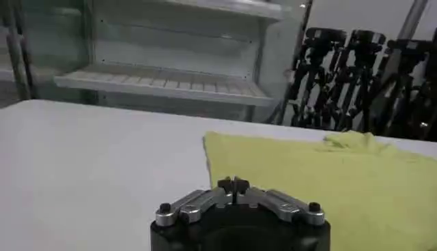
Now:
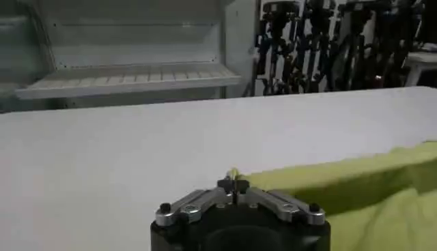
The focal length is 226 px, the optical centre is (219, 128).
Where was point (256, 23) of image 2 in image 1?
[297, 47]
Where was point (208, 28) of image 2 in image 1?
[246, 44]
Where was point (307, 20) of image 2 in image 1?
[352, 51]
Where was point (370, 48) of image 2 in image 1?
[417, 91]
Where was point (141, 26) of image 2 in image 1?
[181, 33]
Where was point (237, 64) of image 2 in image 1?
[270, 85]
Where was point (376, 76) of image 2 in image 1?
[421, 123]
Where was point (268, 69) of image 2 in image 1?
[301, 96]
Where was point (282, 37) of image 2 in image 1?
[322, 65]
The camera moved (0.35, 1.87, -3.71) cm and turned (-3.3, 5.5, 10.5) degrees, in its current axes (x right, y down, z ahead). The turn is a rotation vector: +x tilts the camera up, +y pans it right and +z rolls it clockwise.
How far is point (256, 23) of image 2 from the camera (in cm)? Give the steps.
Same point in image 1: (297, 47)
Lens distortion: small
Corrected for the turn = (297, 47) rotated by (3.3, -5.5, -10.5) degrees = (258, 23)
Shift in x = 258 - 256 = 2 px, too small to triangulate
Depth by eye ≈ 86.8 cm
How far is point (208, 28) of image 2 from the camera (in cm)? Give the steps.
Same point in image 1: (246, 44)
Lens distortion: small
Corrected for the turn = (246, 44) rotated by (3.3, -5.5, -10.5) degrees = (207, 28)
Shift in x = 207 - 208 = -1 px, too small to triangulate
Depth by eye ≈ 125.9 cm
